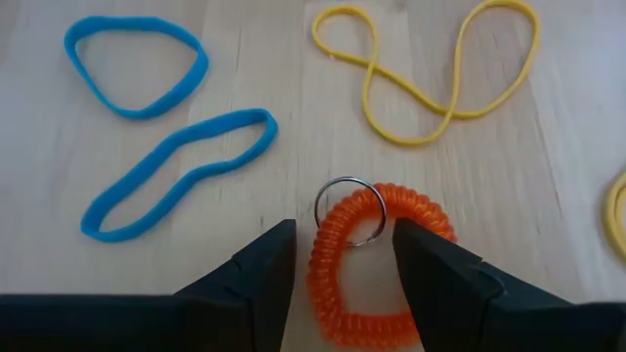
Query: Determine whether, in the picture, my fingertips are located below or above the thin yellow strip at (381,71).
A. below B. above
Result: A
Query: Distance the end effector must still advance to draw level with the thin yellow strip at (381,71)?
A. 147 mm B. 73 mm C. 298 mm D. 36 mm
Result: D
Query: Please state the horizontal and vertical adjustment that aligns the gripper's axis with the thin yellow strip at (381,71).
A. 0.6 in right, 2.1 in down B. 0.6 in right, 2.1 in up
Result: B
